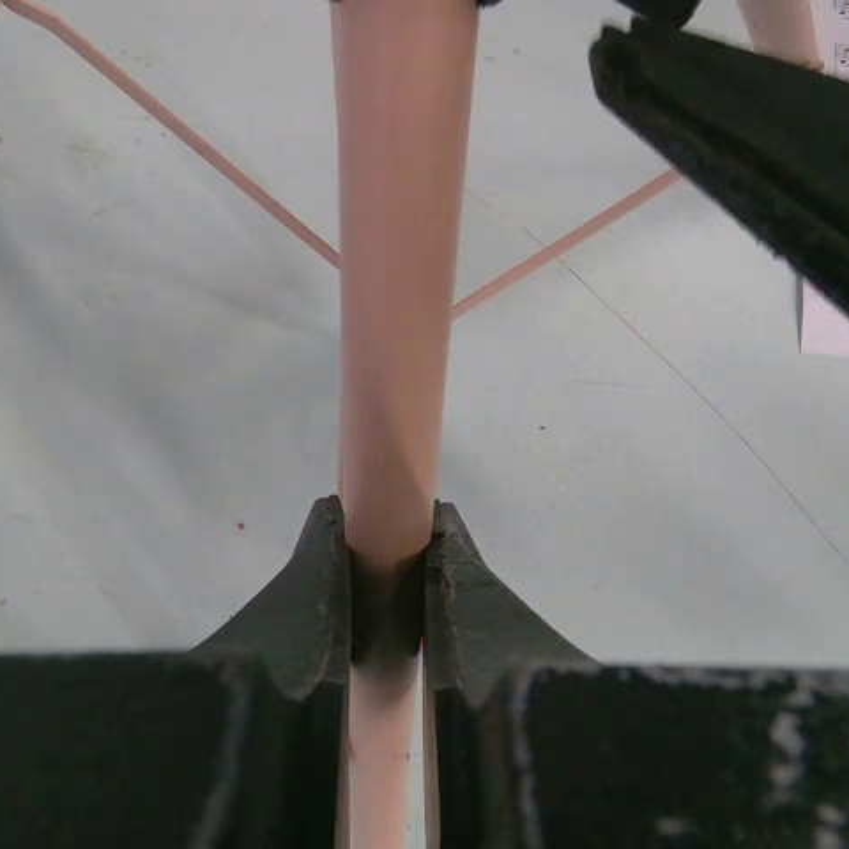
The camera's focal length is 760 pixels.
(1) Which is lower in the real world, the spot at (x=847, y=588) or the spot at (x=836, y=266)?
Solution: The spot at (x=847, y=588) is lower.
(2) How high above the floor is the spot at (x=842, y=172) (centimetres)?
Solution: It's 23.3cm up.
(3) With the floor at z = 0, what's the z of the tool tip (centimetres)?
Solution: The tips are 14.8cm up.
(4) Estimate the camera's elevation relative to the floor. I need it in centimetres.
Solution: It's 29.8cm up.
